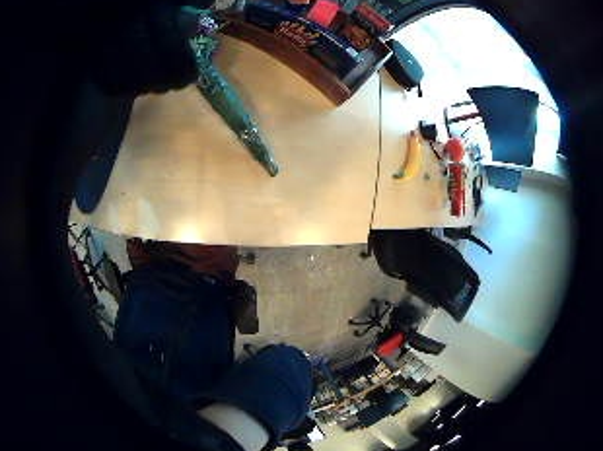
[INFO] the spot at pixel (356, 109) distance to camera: 297 mm
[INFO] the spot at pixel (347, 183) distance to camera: 318 mm
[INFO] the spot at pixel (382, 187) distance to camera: 367 mm
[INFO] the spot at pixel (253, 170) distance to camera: 236 mm
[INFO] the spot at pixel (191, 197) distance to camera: 204 mm
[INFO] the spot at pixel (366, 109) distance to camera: 309 mm
